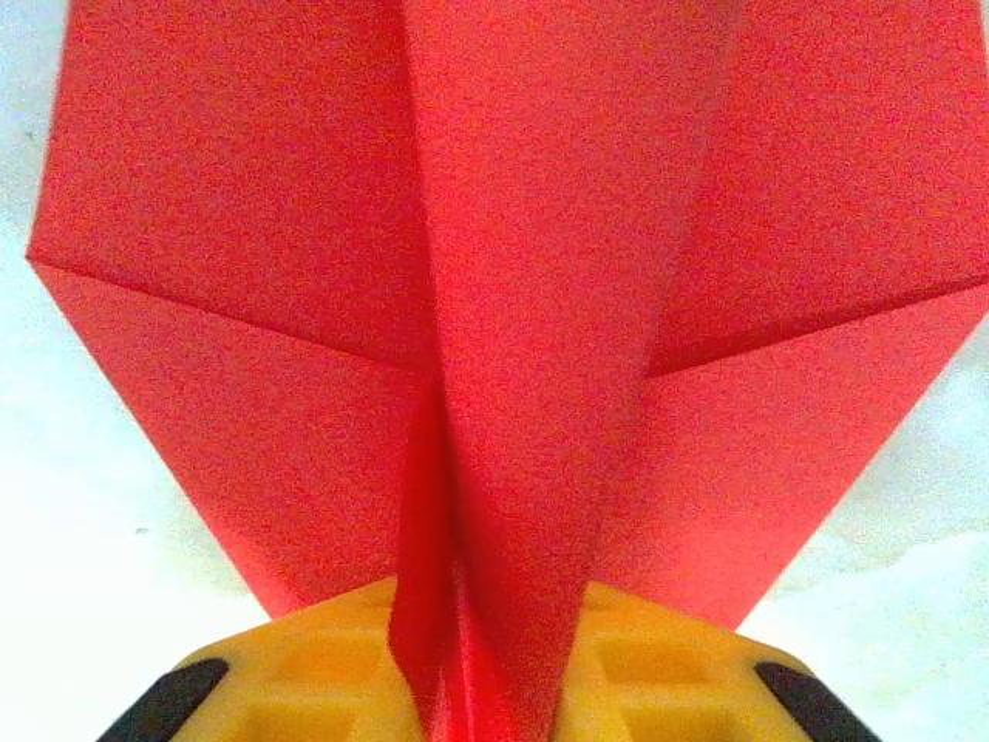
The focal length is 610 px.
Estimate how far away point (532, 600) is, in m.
0.060
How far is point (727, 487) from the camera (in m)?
0.081
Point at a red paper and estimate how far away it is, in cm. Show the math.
Position in the image: (314, 224)
Endpoints: (104, 369), (938, 369)
Size in the image = 938 − 104 = 834 px
True size ≈ 10.9 cm
Depth = focal length × true size / size in the image = 610 × 10.9 / 834 = 8.0 cm
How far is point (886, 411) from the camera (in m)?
0.080
